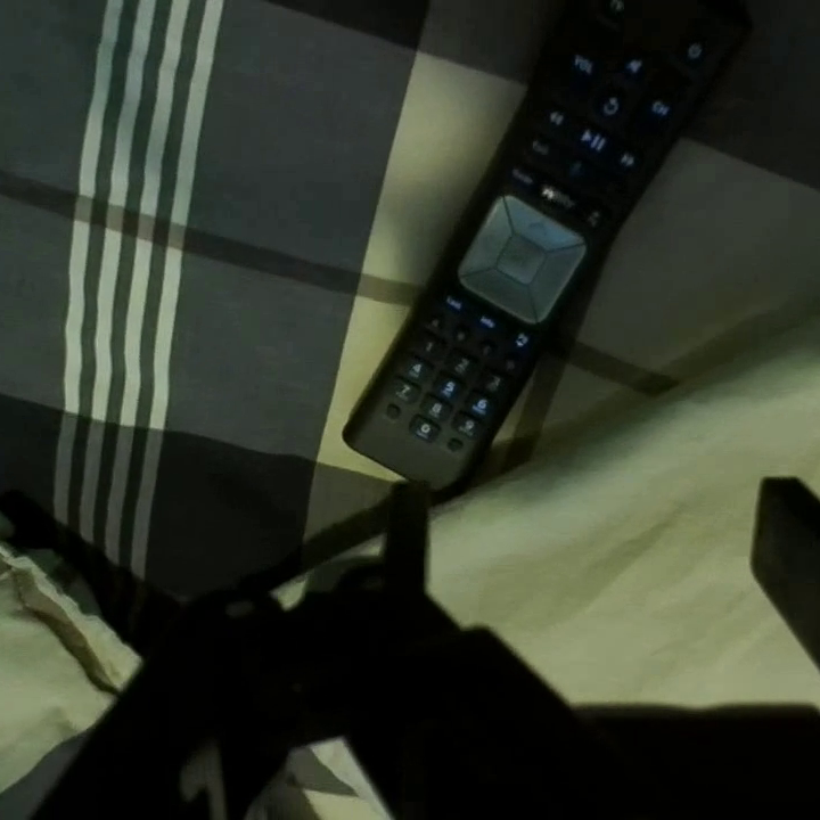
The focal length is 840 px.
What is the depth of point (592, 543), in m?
0.284
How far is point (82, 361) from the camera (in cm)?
31.2
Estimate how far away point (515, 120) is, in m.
0.258
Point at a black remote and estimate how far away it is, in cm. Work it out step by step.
Position in the image: (637, 52)
Edge pixels: (481, 188), (601, 262)
Size in the image = √((601 - 481)² + (262 - 188)²) = 141 px
Real size ≈ 4.5 cm
Depth = focal length · real size / size in the image = 840 · 4.5 / 141 = 26.8 cm
